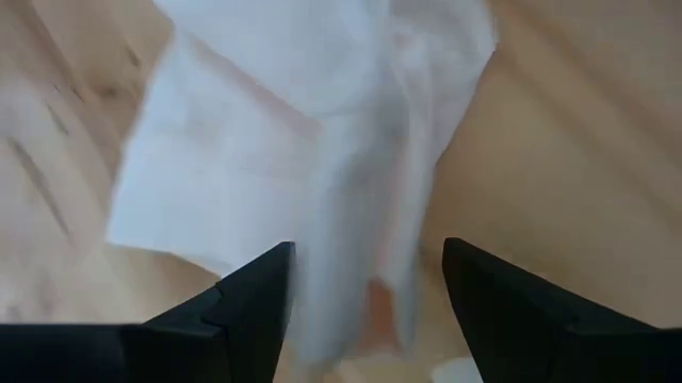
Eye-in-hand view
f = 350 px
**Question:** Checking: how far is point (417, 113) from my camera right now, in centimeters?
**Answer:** 12.4 centimeters

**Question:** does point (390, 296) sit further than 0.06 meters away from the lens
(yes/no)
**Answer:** yes

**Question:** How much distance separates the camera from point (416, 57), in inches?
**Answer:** 4.9 inches

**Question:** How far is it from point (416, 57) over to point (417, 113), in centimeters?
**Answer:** 2.0 centimeters

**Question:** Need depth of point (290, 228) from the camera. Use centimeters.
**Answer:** 14.1 centimeters

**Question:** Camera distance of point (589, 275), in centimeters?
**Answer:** 10.3 centimeters

